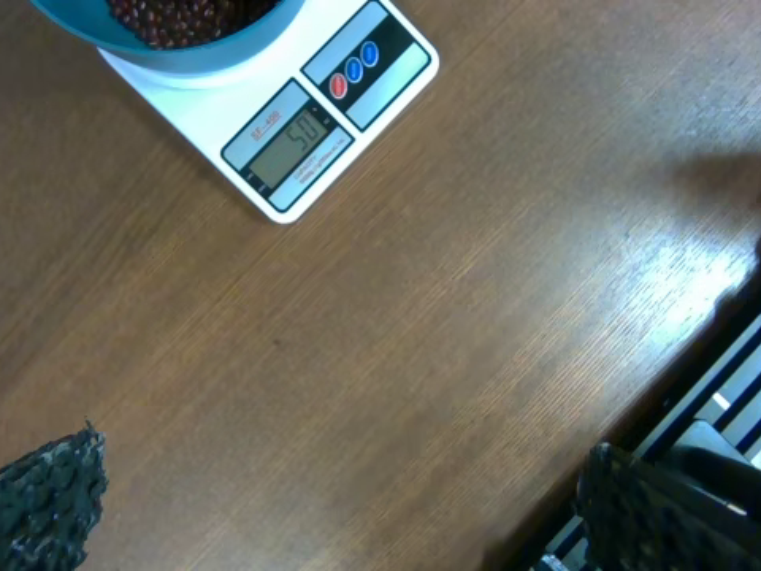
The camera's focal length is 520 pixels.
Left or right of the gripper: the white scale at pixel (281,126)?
left
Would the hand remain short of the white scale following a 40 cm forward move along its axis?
Nope
